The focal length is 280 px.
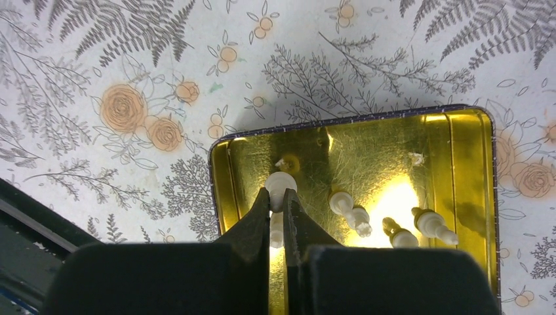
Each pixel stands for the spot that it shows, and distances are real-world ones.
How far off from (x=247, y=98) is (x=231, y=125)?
24mm

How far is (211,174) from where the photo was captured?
176mm

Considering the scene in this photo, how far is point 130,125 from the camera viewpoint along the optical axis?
0.765 feet

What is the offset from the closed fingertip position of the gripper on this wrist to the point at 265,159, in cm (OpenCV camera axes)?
(-1.1, -2.0, 7.5)

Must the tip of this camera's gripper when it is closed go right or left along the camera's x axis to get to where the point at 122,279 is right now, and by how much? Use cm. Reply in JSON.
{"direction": "left", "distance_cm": 1.7}

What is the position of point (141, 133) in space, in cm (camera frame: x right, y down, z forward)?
(-11.5, -2.2, 23.4)

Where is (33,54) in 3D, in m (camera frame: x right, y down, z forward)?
(-0.204, -0.088, 0.231)

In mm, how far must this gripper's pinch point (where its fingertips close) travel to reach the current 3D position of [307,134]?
82

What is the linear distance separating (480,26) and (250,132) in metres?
0.184

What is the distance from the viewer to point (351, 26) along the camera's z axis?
0.690 feet

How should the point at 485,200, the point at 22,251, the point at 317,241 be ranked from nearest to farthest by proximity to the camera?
the point at 317,241 → the point at 485,200 → the point at 22,251

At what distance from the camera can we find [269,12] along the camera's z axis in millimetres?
213

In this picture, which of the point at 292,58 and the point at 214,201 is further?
the point at 292,58

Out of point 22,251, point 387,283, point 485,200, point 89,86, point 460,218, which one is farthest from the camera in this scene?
point 22,251

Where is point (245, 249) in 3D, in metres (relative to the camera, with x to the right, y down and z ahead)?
(-0.009, 0.023, 0.072)

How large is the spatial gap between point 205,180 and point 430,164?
0.178 metres

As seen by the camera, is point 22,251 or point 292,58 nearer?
point 292,58

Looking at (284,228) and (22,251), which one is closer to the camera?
(284,228)

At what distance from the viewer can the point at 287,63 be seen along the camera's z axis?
0.217 meters

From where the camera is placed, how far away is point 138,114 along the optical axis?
0.760 ft

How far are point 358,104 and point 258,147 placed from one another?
85mm

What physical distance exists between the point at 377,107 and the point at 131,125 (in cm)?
19.9

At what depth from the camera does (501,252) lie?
8.81 inches

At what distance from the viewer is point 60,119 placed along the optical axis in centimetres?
23.7

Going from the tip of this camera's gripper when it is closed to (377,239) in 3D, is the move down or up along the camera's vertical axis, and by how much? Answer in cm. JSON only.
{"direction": "down", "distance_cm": 4.5}

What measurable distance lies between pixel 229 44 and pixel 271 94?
5.1 centimetres

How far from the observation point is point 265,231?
0.090 meters
